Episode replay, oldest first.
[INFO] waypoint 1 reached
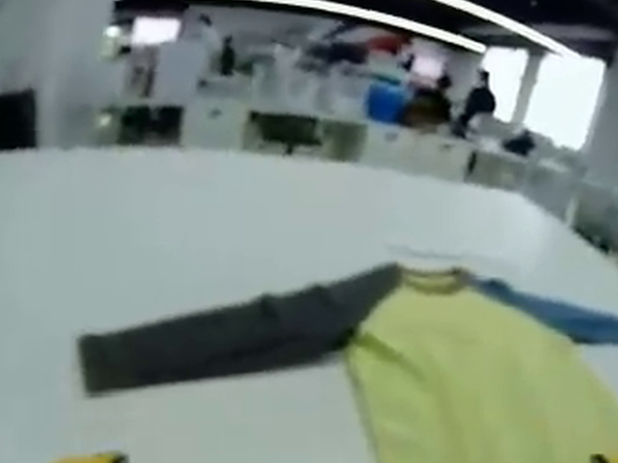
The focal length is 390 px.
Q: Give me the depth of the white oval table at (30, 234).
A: 1.8 ft
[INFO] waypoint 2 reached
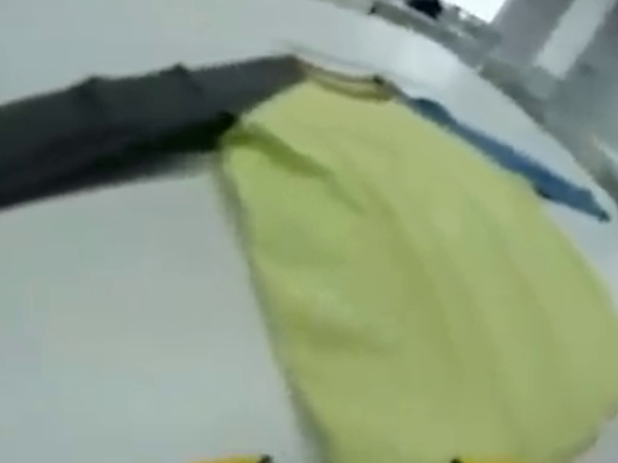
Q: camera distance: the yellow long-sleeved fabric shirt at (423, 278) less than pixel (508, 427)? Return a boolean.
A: false
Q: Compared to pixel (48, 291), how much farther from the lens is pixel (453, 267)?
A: 0.3 ft
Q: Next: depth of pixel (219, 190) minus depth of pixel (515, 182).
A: -0.6 ft
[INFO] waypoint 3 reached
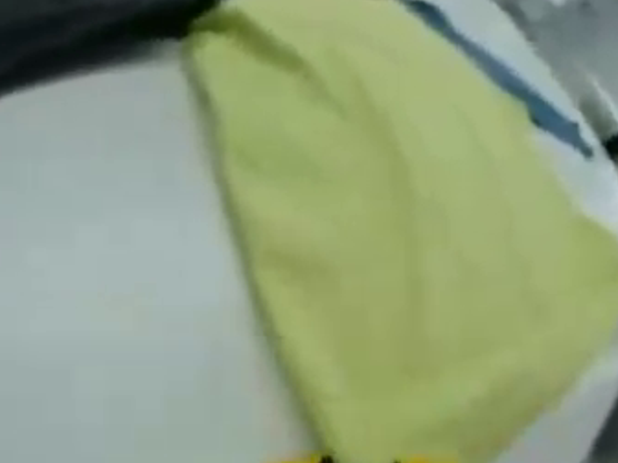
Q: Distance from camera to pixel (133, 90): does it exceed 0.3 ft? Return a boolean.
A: true
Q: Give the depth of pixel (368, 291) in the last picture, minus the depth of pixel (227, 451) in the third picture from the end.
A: -0.4 ft
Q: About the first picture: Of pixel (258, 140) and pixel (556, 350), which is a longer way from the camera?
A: pixel (258, 140)
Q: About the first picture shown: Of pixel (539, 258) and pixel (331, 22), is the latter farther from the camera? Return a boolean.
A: true
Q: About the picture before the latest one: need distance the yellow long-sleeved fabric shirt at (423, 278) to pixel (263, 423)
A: 0.4 ft
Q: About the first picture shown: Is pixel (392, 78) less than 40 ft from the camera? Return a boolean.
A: true
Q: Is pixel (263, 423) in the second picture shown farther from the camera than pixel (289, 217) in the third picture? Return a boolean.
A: false
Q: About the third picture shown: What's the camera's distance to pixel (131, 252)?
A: 0.4 ft
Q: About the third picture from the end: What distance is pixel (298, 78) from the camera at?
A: 7.8 ft
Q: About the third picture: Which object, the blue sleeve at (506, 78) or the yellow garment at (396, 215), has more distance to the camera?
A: the blue sleeve
